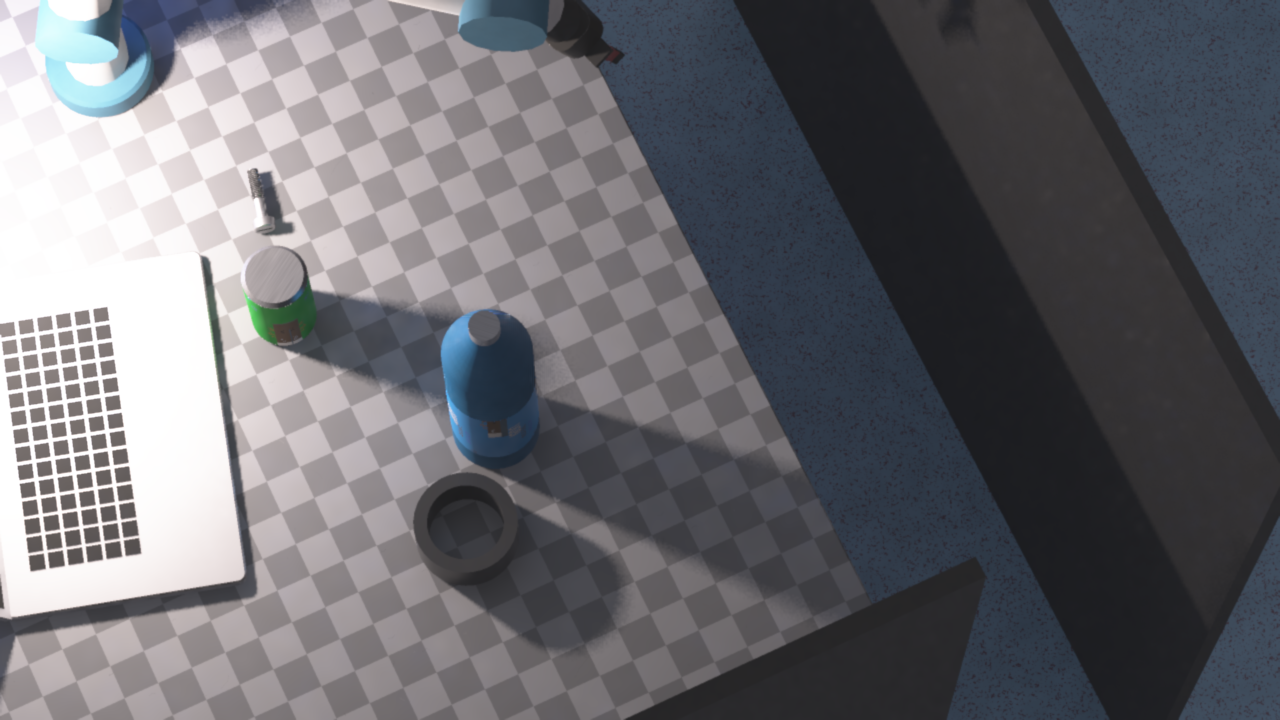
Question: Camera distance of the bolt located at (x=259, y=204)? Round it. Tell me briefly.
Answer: It's 4.2 metres away.

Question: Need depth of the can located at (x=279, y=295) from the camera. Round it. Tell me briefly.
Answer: That's 4.1 metres.

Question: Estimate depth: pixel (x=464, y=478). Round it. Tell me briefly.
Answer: It's 4.1 metres away.

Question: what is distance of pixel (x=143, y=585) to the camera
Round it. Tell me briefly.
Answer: Roughly 4.1 metres from the viewpoint.

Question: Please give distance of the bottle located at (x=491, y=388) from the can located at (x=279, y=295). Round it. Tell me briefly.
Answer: Somewhere around 0.3 metres.

